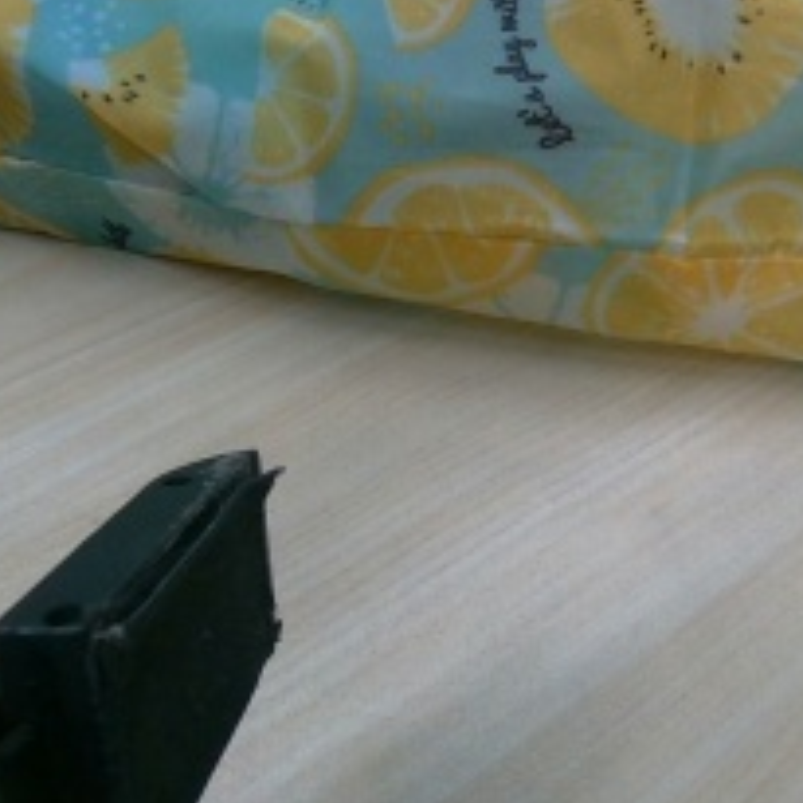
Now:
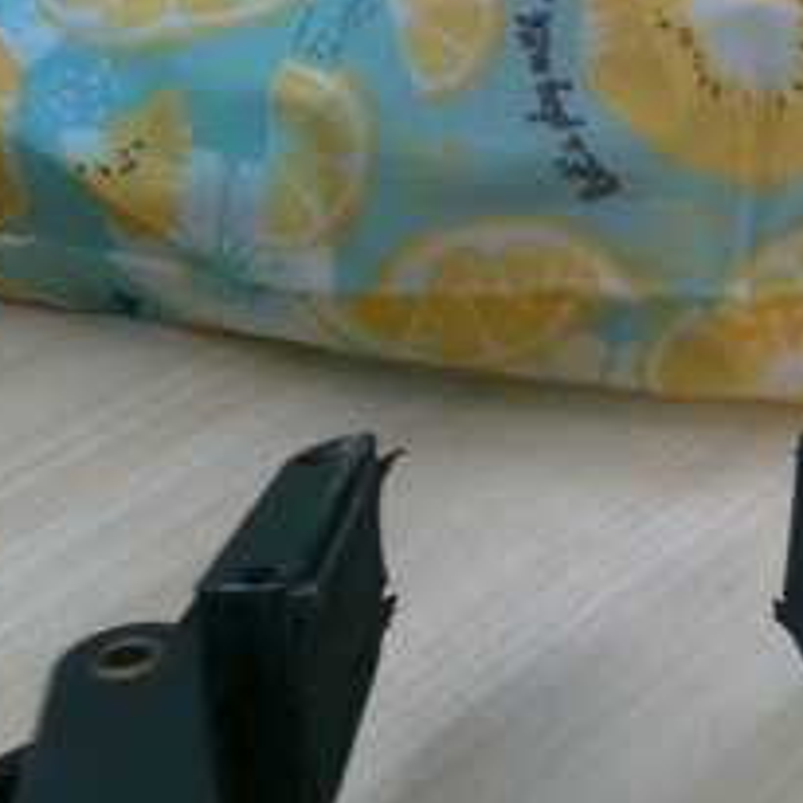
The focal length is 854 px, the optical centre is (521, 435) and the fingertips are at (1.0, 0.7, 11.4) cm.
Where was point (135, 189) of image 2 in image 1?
[134, 118]
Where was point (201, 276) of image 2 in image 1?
[191, 204]
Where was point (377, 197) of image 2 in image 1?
[357, 136]
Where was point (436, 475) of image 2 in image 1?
[396, 402]
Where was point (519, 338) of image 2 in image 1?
[478, 275]
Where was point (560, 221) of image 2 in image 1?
[519, 166]
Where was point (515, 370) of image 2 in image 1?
[474, 306]
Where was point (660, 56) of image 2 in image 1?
[615, 22]
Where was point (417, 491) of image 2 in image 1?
[377, 415]
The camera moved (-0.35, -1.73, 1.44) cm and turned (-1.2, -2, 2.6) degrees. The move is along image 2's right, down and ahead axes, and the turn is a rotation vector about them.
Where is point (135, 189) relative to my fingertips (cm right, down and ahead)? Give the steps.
In image 1: (134, 118)
Lens distortion: small
With the camera's turn undone = (134, 118) rotated by (1.2, 2, -2.6) degrees = (152, 120)
Parallax in y = 120 - 189 = -69 px
Pixels from centre = 120 - 435 = -315 px
Depth = (focal length * move down - pixels from centre * move ahead) / parallax = (854 * (-1.73) - (-315) * 1.44) / (-69) = (-1477.42 - (-453.6)) / (-69) = -1023.82 / (-69) = 14.8 cm
Right of the camera = (x - centre x) * depth / focal length = (135 - 521) * 14.8 / 854 = -6.7 cm
Down from the camera = (y - centre y) * depth / focal length = (189 - 435) * 14.8 / 854 = -4.3 cm
Offset = (right, down, depth) - fingertips = (-6.7, -4.3, 14.8) - (1.0, 0.7, 11.4) = (-7.7, -5.0, 3.4) cm
Would closing now pinch that exact spot? no
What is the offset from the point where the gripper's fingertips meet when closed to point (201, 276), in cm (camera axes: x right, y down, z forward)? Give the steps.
In image 1: (191, 204)
Lens distortion: small
With the camera's turn undone = (191, 204) rotated by (1.2, 2, -2.6) degrees = (213, 202)
Parallax in y = 202 - 276 = -74 px
Pixels from centre = 202 - 435 = -233 px
Depth = (focal length * move down - pixels from centre * move ahead) / parallax = (854 * (-1.73) - (-233) * 1.44) / (-74) = (-1477.42 - (-335.52)) / (-74) = -1141.9 / (-74) = 15.4 cm
Right of the camera = (x - centre x) * depth / focal length = (201 - 521) * 15.4 / 854 = -5.8 cm
Down from the camera = (y - centre y) * depth / focal length = (276 - 435) * 15.4 / 854 = -2.9 cm
Offset = (right, down, depth) - fingertips = (-5.8, -2.9, 15.4) - (1.0, 0.7, 11.4) = (-6.8, -3.6, 4.0) cm
Would closing now pinch that exact spot? no
